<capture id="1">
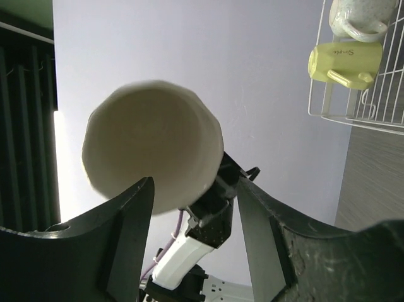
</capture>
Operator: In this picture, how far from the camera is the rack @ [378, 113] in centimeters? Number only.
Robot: 52.3
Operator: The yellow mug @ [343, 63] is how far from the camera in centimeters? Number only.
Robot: 45.8
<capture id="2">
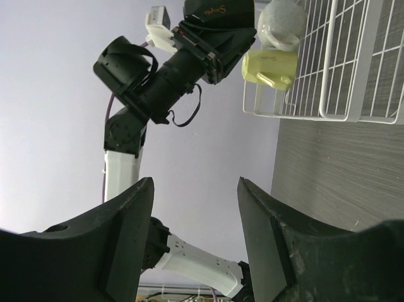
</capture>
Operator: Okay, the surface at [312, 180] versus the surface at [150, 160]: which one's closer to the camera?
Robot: surface at [312, 180]
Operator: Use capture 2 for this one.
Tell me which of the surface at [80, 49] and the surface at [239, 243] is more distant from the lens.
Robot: surface at [239, 243]
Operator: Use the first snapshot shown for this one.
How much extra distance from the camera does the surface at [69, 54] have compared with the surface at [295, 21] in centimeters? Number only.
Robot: 14.1
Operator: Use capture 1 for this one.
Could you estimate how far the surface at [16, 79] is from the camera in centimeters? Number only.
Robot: 195.7
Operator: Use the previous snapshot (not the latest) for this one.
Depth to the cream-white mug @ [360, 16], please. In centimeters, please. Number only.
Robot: 42.7
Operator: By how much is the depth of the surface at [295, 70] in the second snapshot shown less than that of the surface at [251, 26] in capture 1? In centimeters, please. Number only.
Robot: 14.7
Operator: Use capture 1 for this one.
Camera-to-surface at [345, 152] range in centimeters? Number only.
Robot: 72.3
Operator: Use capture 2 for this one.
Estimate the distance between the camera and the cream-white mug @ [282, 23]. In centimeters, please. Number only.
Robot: 51.8
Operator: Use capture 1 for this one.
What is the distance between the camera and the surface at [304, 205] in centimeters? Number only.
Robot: 78.0
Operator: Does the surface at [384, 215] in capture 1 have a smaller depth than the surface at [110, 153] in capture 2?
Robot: no
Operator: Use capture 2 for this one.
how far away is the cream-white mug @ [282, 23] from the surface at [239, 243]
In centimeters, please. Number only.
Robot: 71.5
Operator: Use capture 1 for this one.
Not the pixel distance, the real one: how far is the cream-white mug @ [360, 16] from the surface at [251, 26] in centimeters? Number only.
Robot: 32.8
